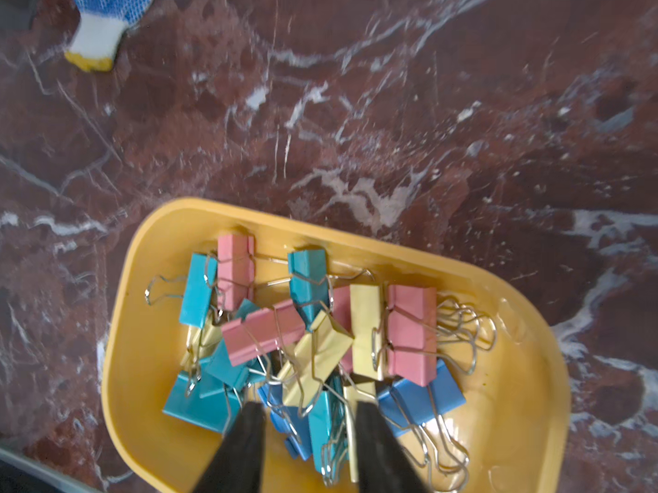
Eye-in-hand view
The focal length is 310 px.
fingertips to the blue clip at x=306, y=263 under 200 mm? yes
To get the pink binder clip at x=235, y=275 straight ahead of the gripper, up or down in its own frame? down
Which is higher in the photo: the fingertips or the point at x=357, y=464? the fingertips
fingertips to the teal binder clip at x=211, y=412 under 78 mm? no
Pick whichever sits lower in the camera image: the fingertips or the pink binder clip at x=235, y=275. the fingertips
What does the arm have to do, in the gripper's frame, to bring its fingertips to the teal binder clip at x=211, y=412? left: 68 mm, then down: 112 mm, then forward: 80 mm
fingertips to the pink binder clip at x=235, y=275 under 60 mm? no
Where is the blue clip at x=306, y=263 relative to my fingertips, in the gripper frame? left: 2 mm, then down: 21 mm, then forward: 117 mm
